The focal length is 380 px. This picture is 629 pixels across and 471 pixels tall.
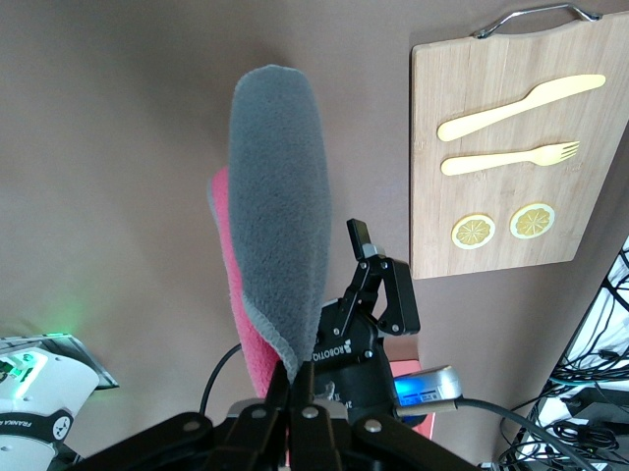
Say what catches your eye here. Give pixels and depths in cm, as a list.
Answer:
- cloth [277, 216]: 16.5 cm

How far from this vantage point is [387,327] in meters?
0.33

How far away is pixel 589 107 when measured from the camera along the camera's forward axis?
0.41 meters

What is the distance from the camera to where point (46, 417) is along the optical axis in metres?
0.62

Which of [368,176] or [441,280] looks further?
[441,280]

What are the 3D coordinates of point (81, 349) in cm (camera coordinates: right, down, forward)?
(-44.3, 20.6, 70.7)

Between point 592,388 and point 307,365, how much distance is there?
93.8 cm

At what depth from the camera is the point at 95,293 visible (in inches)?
24.12

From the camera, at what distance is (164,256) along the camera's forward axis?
560 mm

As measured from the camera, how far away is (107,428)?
37.25 inches

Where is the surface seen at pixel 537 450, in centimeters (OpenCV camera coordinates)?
(58.7, 56.5, 100.8)

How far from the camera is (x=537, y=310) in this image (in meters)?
0.65

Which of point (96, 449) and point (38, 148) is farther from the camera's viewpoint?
point (96, 449)

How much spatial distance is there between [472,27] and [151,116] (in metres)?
0.35

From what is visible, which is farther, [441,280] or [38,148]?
[441,280]

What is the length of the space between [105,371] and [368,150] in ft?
2.28

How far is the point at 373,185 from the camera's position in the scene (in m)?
0.48

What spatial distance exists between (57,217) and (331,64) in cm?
41.6
